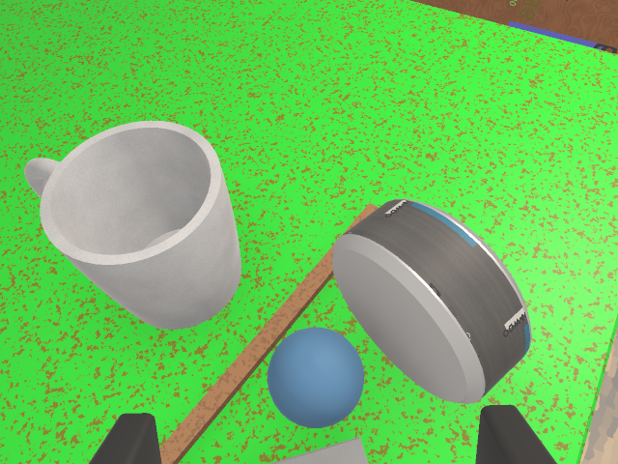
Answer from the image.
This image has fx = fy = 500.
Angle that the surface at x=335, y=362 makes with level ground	25 degrees
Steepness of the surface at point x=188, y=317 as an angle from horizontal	84 degrees
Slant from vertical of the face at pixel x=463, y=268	75 degrees
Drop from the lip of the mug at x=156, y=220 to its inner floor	7.6 cm
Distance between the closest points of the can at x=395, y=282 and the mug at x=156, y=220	4.8 cm
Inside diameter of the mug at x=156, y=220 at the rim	6.8 cm
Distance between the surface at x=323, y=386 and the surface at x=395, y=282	5.3 cm
